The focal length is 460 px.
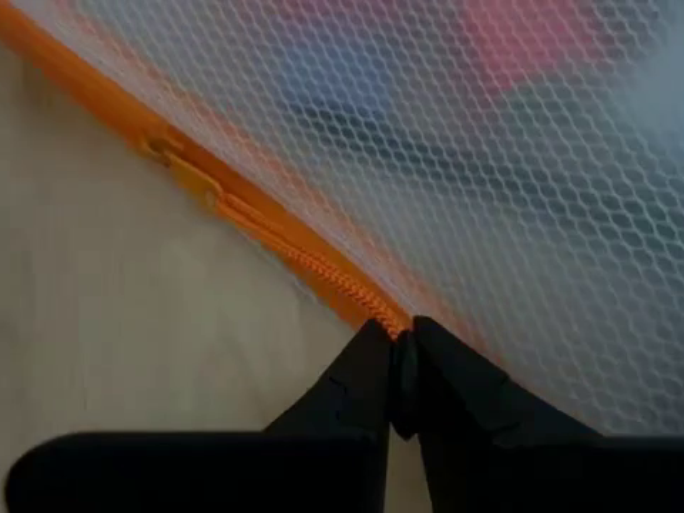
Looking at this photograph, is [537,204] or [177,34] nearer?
[537,204]

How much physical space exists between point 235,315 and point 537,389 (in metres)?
0.09

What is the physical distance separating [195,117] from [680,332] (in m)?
0.15

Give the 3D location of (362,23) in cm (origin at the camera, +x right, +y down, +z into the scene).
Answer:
(0.7, -7.7, 15.2)

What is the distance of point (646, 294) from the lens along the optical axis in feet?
0.39

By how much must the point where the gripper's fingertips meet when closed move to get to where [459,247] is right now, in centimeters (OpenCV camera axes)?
(1.9, -2.2, 2.1)

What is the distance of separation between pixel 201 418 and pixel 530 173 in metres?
0.12

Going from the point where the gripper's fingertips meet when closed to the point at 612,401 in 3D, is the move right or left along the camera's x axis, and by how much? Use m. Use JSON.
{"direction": "right", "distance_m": 0.056}

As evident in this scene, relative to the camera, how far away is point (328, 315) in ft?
0.46

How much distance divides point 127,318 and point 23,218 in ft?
0.18

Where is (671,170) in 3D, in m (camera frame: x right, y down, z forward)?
(0.090, -0.023, 0.122)

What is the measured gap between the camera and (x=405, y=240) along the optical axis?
0.435 feet

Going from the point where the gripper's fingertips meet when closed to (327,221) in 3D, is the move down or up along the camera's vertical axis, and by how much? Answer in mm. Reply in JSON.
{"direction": "up", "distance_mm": 29}

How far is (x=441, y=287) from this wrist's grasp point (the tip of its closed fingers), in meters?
0.03

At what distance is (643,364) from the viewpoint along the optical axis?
0.12m

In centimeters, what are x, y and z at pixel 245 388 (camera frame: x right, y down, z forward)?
(-2.9, 3.9, 13.9)

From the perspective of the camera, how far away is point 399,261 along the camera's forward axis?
13.1 cm

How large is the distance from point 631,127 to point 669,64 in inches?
0.92

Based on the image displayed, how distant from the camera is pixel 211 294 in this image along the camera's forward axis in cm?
14.7

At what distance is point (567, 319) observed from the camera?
0.396ft

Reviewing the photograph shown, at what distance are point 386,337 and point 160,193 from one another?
104mm

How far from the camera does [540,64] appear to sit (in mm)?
136

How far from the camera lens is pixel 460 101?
0.459 ft

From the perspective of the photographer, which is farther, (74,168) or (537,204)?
(74,168)

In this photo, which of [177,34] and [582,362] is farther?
[177,34]
